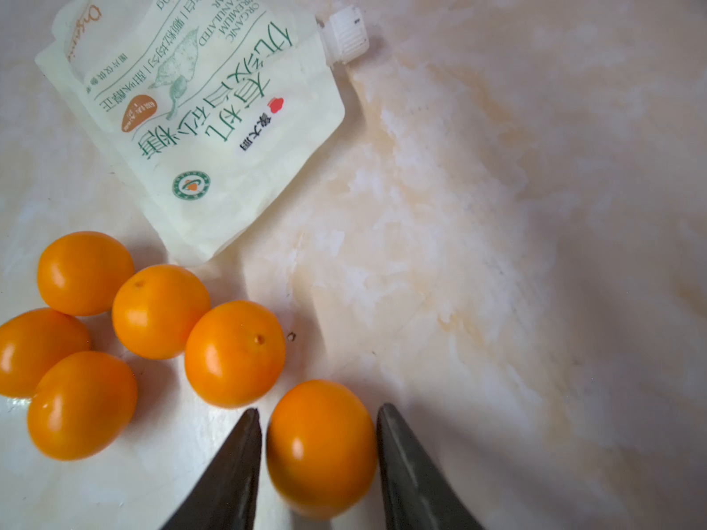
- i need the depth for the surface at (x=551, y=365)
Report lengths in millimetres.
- ~109 mm
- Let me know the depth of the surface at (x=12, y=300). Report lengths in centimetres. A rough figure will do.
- ~13 cm
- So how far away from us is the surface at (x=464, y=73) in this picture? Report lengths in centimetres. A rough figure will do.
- ~15 cm
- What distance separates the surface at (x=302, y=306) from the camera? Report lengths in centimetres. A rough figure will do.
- ~12 cm
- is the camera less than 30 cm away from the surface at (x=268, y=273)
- Yes
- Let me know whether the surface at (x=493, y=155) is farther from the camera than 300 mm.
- No
